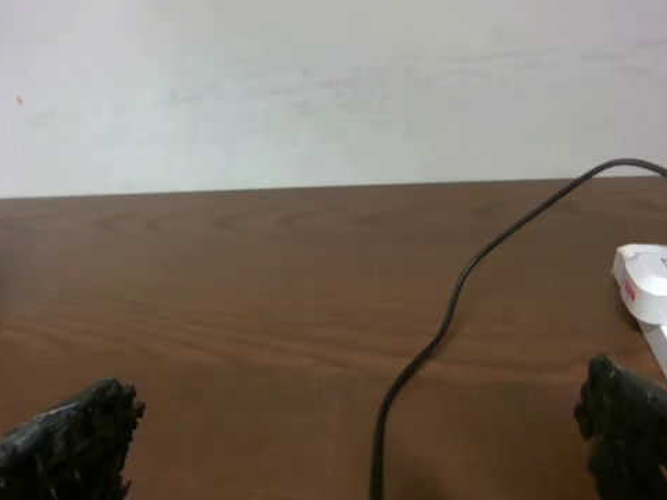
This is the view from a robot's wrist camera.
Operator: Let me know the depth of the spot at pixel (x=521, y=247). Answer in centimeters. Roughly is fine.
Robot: 44 cm
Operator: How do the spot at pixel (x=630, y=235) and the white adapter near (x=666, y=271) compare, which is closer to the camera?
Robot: The white adapter near (x=666, y=271)
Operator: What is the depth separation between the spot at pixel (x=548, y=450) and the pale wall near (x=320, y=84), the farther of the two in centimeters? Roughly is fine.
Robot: 31 cm
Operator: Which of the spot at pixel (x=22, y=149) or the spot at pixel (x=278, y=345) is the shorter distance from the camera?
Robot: The spot at pixel (x=278, y=345)
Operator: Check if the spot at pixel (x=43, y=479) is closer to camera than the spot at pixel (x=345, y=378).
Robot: Yep
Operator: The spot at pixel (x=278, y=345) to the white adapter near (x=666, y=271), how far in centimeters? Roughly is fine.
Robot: 28 cm
